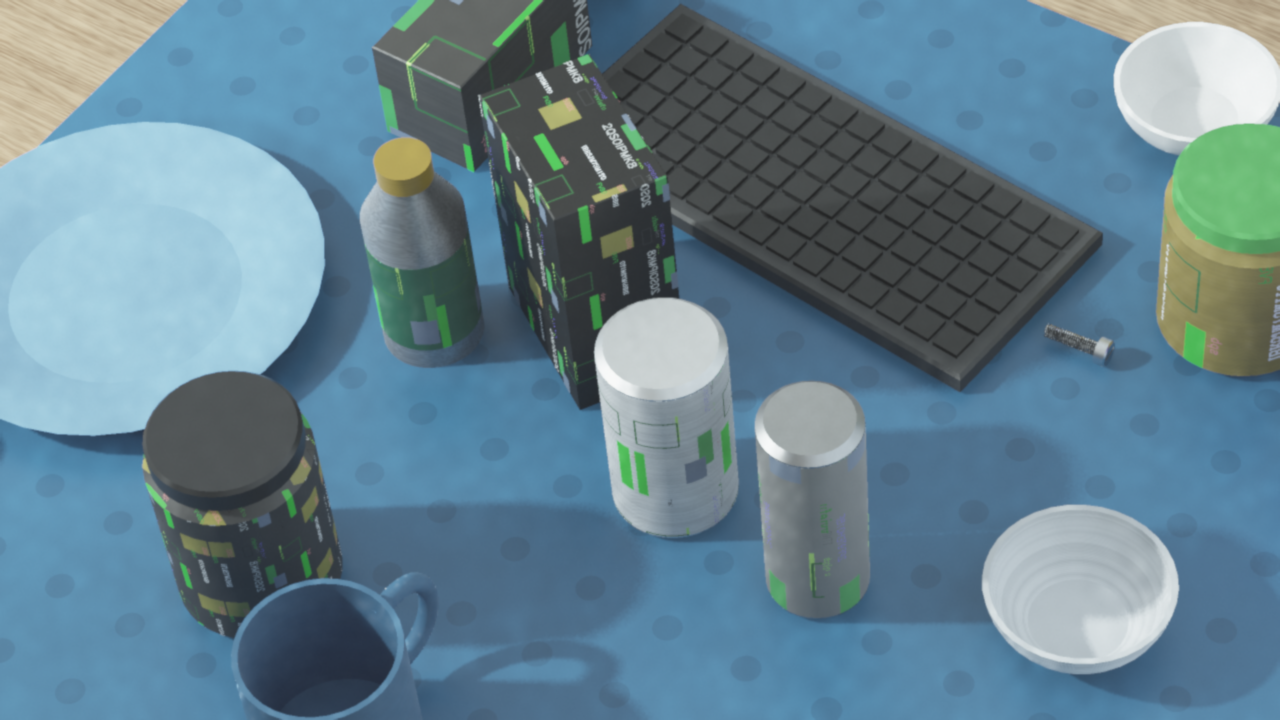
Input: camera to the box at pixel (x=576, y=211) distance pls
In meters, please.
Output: 1.66 m
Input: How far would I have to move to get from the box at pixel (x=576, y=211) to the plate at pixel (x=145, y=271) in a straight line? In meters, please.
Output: 0.31 m
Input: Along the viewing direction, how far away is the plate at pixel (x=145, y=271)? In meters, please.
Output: 1.86 m
